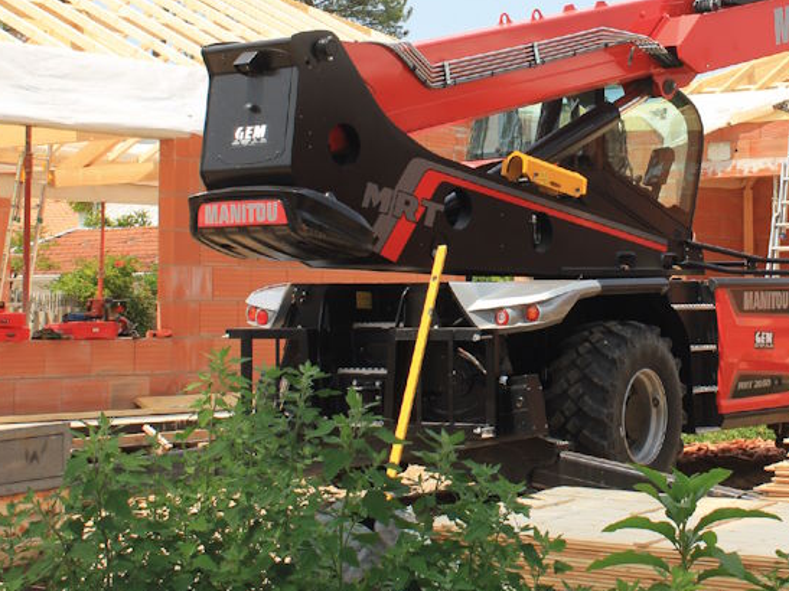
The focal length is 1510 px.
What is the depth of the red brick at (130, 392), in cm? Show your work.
Edges: (109, 391), (149, 391)
Real size ~ 33.1 cm
Apparent size = 149 - 109 = 40 px
Distance = focal length * real size / apparent size = 1510 * 33.1 / 40 = 1249.5 cm
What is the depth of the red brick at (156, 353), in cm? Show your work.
Edges: (134, 356), (177, 356)
Real size ~ 37.2 cm
Apparent size = 177 - 134 = 43 px
Distance = focal length * real size / apparent size = 1510 * 37.2 / 43 = 1306.3 cm
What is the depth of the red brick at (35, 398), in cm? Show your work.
Edges: (15, 396), (60, 396)
Real size ~ 36.0 cm
Apparent size = 60 - 15 = 45 px
Distance = focal length * real size / apparent size = 1510 * 36.0 / 45 = 1208.0 cm
